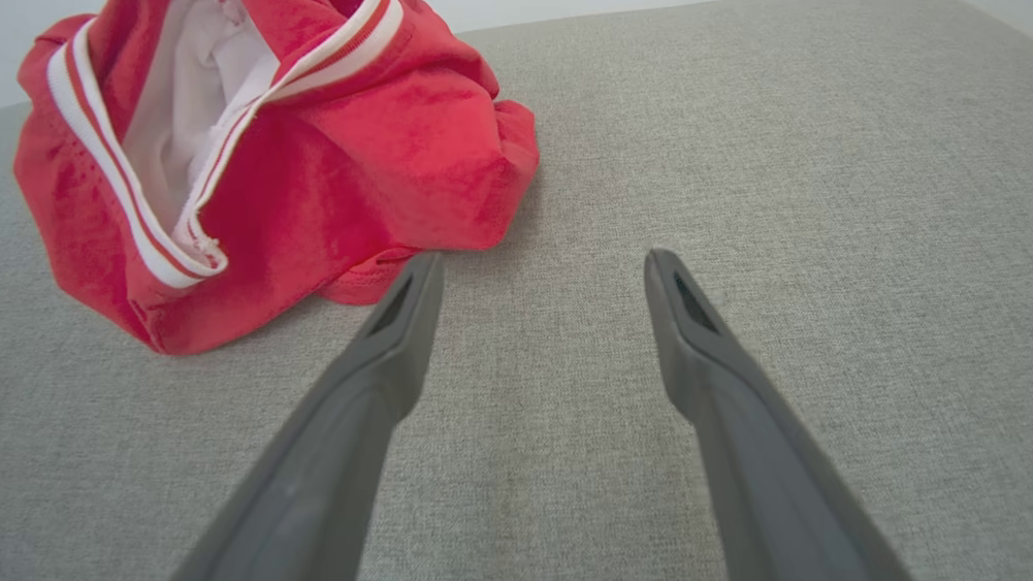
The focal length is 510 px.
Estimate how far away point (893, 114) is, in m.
0.270
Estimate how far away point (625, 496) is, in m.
0.158
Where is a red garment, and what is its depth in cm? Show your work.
Pixel: (268, 140)
Edge pixels: (26, 198), (486, 65)
Apparent span = √((486 − 26)² + (198 − 65)²) = 479 px
Real span ≈ 17.9 cm
Distance = focal length × real span / apparent span = 510 × 17.9 / 479 = 19.1 cm
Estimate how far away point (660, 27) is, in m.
0.387
